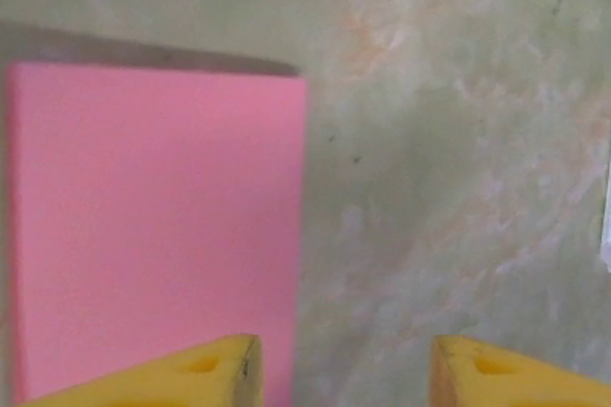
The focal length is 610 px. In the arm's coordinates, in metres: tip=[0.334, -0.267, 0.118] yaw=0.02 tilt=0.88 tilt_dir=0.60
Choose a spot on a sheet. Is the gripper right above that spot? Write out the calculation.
Sheet: pixel (154, 215)
Spot straight below the gripper: (83, 219)
Gap right in the picture ~ 0.022 m
Gap up in the picture ~ -0.002 m
Picture right, in the arm's axes = (cos(yaw), sin(yaw)) = (cos(0.02), sin(0.02)) = (1.000, 0.020)
Picture up, in the arm's axes = (-sin(yaw), cos(yaw)) = (-0.020, 1.000)
Move = gap right * picture right + gap up * picture up = 0.022 * (1.000, 0.020) + (-0.002) * (-0.020, 1.000) = (0.022, -0.002) m
Target = tip + move = (0.334, -0.267) + (0.022, -0.002) = (0.356, -0.269) m
Length of the move = sqrt(0.022**2 + (-0.002)**2) = 0.022 m
Lined up (within 0.02 m)? 0.022 >= 0.02, so no
